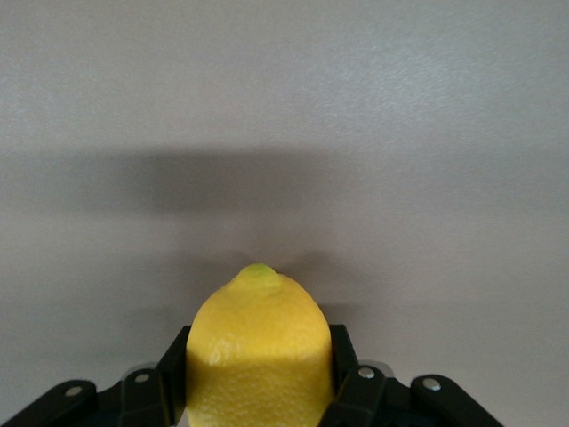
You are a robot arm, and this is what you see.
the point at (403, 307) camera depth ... 0.17 m
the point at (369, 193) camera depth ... 0.16 m
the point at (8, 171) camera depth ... 0.16 m
